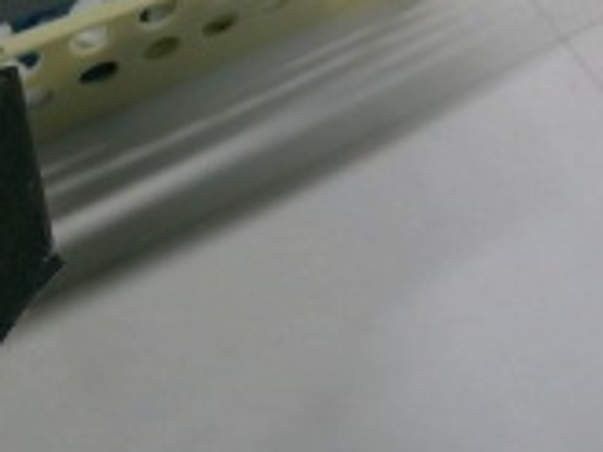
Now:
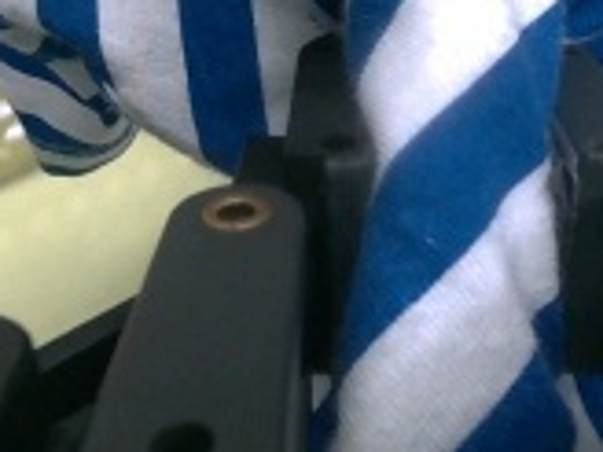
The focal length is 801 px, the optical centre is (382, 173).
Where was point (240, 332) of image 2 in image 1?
on the gripper
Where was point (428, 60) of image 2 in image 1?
out of view
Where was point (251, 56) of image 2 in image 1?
out of view
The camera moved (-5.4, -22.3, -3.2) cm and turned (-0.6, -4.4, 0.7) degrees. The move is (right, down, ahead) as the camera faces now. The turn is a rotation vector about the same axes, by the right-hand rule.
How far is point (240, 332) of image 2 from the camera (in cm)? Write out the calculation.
In image 1: it moves with the camera, so can't triangulate
Depth by eye ~ 6.4 cm
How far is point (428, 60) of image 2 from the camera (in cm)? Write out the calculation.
In image 1: out of view, so can't triangulate
Depth by eye ~ 8.6 cm
